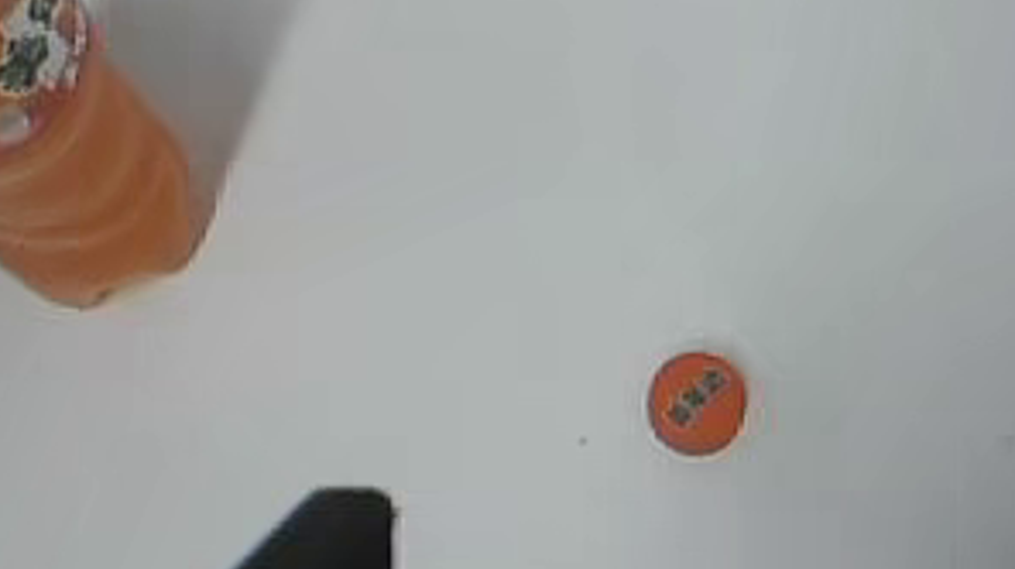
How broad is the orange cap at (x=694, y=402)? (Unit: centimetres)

2.9 centimetres

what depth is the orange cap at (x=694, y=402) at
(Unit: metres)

The orange cap at (x=694, y=402) sits about 0.494 metres away.

